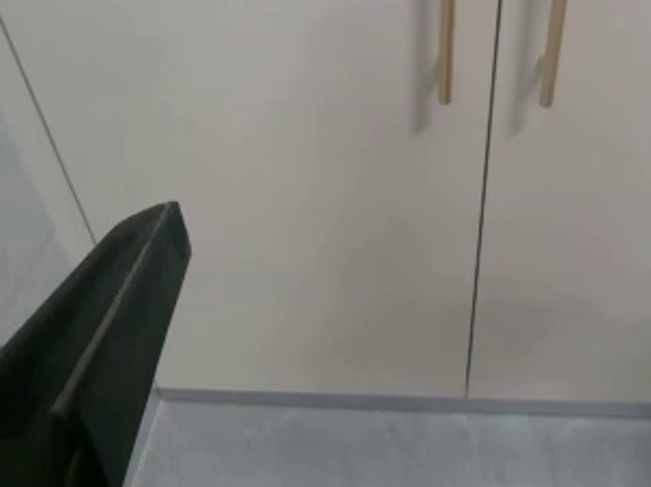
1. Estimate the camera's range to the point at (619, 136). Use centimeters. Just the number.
56.9
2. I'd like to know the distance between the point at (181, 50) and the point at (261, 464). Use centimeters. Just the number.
58.8
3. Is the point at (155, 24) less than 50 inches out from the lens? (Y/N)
Y
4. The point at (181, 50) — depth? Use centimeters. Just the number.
57.1
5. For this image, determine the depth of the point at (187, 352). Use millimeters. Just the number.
858
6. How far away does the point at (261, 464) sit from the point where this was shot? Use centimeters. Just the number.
94.8
